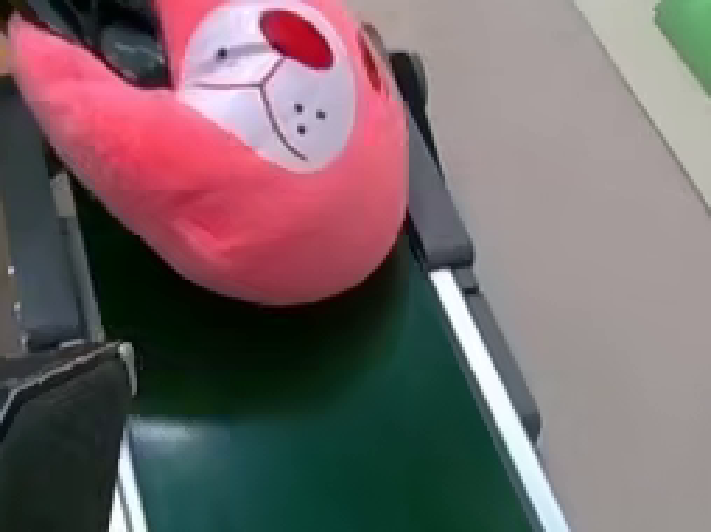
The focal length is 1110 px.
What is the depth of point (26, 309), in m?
0.267
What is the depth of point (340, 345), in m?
0.274
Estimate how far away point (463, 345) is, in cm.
28.0
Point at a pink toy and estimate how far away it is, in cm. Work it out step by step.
Position in the image: (261, 172)
Endpoints: (103, 204), (358, 25)
Apparent span = sqrt((358 - 103)**2 + (204 - 25)**2) = 312 px
Actual span ~ 7.2 cm
Depth = focal length * actual span / apparent span = 1110 * 7.2 / 312 = 25.6 cm
